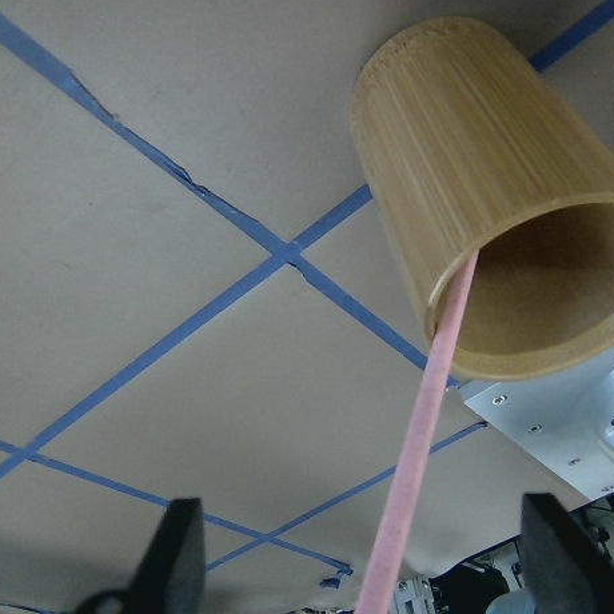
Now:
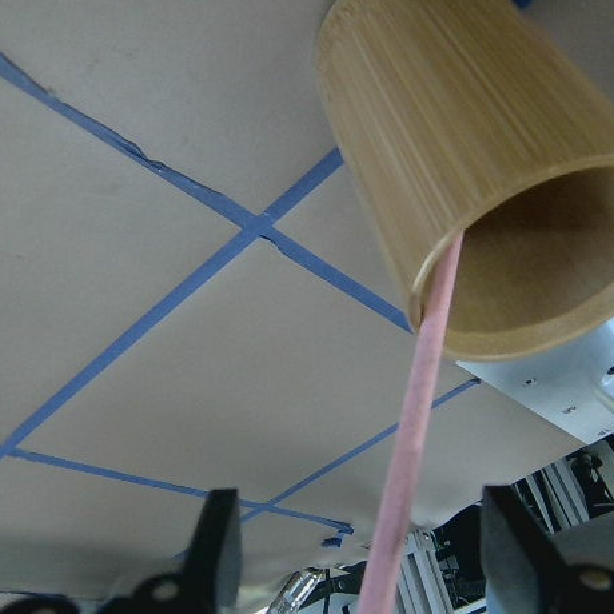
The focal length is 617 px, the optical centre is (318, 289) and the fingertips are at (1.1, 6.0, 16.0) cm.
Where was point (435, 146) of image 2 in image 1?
[455, 179]
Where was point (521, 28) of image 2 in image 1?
[534, 85]
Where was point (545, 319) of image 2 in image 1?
[547, 346]
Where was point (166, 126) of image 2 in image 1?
[213, 154]
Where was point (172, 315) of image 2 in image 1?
[199, 333]
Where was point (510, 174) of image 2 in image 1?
[519, 204]
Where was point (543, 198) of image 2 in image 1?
[550, 237]
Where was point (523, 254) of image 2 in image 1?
[530, 287]
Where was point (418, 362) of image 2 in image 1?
[430, 369]
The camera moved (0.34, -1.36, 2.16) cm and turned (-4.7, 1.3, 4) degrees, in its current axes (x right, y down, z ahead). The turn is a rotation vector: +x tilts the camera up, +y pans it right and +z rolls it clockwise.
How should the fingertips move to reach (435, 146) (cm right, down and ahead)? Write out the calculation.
In image 1: (455, 179)
Lens distortion: small
Without the rotation = (455, 179) rotated by (4.7, -1.3, -4) degrees = (433, 118)
Shift in y = 118 - 146 = -28 px
Pixels from centre = 118 - 289 = -171 px
Depth = (focal length * move down - pixels from centre * move ahead) / shift = (617 * (-1.36) - (-171) * 2.16) / (-28) = (-839.12 - (-369.36)) / (-28) = -469.76 / (-28) = 16.8 cm
Right of the camera = (x - centre x) * depth / focal length = (435 - 318) * 16.8 / 617 = 3.2 cm
Down from the camera = (y - centre y) * depth / focal length = (146 - 289) * 16.8 / 617 = -3.9 cm
Offset = (right, down, depth) - fingertips = (3.2, -3.9, 16.8) - (1.1, 6.0, 16.0) = (2.1, -9.9, 0.8) cm
Would closing now pinch that exact spot? no
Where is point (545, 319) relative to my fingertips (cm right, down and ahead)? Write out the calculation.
In image 1: (547, 346)
Lens distortion: small
Without the rotation = (547, 346) rotated by (4.7, -1.3, -4) degrees = (532, 280)
Shift in y = 280 - 319 = -39 px
Pixels from centre = 280 - 289 = -9 px
Depth = (focal length * move down - pixels from centre * move ahead) / shift = (617 * (-1.36) - (-9) * 2.16) / (-39) = (-839.12 - (-19.44)) / (-39) = -819.68 / (-39) = 21.0 cm
Right of the camera = (x - centre x) * depth / focal length = (545 - 318) * 21.0 / 617 = 7.7 cm
Down from the camera = (y - centre y) * depth / focal length = (319 - 289) * 21.0 / 617 = 1.0 cm
Offset = (right, down, depth) - fingertips = (7.7, 1.0, 21.0) - (1.1, 6.0, 16.0) = (6.6, -5.0, 5.0) cm
Would closing now pinch that exact spot? no
